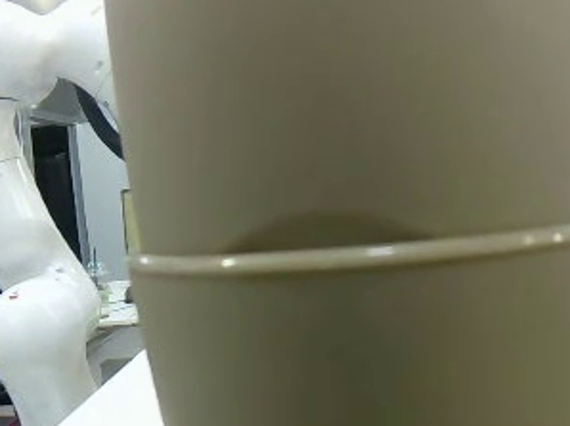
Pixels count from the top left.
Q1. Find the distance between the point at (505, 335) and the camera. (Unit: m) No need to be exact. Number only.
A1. 0.08

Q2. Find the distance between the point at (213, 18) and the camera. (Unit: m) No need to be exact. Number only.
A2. 0.08

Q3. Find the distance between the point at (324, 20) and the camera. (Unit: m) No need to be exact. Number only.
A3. 0.08

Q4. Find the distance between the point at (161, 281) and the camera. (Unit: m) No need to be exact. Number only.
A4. 0.09

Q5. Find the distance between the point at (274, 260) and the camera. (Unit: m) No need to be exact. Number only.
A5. 0.08

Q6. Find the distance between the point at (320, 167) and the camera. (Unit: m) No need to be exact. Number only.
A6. 0.08

